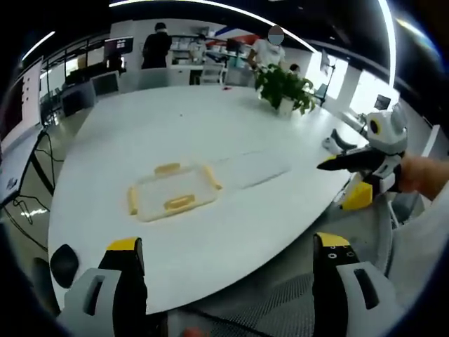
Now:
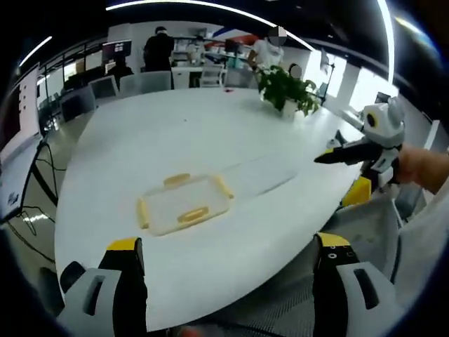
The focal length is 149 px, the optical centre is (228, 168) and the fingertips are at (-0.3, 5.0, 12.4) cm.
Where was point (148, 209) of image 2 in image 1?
[138, 196]
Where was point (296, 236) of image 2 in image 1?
[286, 231]
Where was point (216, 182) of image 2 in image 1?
[205, 173]
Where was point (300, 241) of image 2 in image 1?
[290, 235]
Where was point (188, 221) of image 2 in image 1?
[174, 208]
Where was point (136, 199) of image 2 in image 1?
[127, 187]
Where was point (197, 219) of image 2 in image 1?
[183, 207]
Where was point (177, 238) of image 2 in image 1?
[165, 225]
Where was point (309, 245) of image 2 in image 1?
[298, 240]
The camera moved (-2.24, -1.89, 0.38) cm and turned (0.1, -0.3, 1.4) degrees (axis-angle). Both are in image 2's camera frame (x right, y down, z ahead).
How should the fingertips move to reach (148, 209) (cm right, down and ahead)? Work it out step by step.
Match in image 1: (138, 196)
Lens distortion: too large to triangulate
Depth by eye ≈ 26.8 cm
Right of the camera ≈ -16.5 cm
Down from the camera ≈ 8.4 cm
From the fingertips = (right, down, depth) − fingertips = (-16.5, 8.4, 26.8) − (-0.3, 5.0, 12.4) = (-16.2, 3.4, 14.4) cm
Between the fingers? no
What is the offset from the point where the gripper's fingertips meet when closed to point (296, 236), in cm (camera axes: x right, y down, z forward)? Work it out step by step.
Match in image 1: (286, 231)
Lens distortion: too large to triangulate
Depth by eye ≈ 26.9 cm
Right of the camera ≈ 14.4 cm
Down from the camera ≈ 14.4 cm
From the fingertips = (right, down, depth) − fingertips = (14.4, 14.4, 26.9) − (-0.3, 5.0, 12.4) = (14.7, 9.4, 14.5) cm
Between the fingers? no
